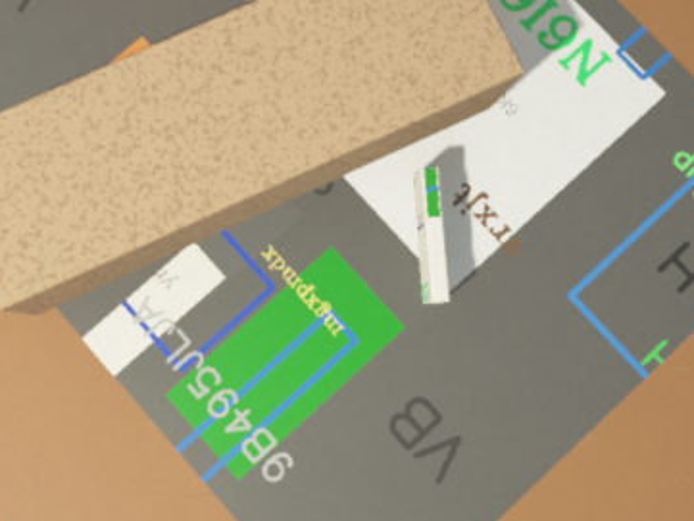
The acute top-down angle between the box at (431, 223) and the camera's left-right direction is 86 deg.
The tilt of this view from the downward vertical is 8 deg.
